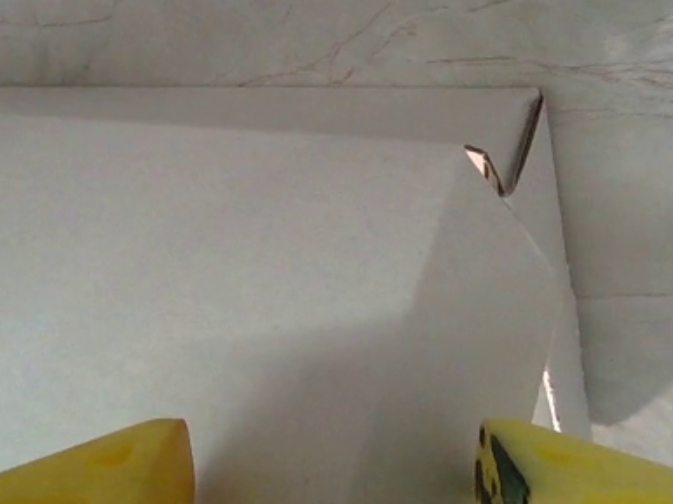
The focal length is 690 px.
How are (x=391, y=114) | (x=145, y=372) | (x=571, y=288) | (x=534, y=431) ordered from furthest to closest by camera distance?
(x=571, y=288) → (x=391, y=114) → (x=145, y=372) → (x=534, y=431)

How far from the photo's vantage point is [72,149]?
5.86 inches

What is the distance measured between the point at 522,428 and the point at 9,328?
0.305 feet

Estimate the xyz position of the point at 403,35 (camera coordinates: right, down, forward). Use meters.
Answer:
(0.013, -0.041, 0.128)

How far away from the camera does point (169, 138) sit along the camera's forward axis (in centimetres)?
13.7

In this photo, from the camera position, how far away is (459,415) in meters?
0.101

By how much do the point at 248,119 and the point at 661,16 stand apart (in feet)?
0.255

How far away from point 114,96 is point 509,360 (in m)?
0.117

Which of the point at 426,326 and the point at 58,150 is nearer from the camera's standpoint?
the point at 426,326

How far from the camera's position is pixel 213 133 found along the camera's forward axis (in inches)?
5.22

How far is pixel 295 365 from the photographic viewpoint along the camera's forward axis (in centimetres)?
9.9

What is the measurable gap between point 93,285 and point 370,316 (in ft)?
0.180

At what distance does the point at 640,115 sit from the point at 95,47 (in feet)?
0.442

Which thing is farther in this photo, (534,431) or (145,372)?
(145,372)

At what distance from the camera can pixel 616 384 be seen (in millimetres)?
181

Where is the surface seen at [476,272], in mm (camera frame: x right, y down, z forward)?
(22, 3, 107)

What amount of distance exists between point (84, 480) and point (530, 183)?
0.086 meters

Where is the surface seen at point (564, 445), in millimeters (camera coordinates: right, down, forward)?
(27, 22, 82)

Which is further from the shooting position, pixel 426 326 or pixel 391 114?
pixel 391 114

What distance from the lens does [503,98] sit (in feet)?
0.410

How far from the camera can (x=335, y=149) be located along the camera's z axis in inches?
4.64

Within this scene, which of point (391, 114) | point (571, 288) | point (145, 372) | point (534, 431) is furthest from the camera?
point (571, 288)

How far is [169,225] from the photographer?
123 millimetres
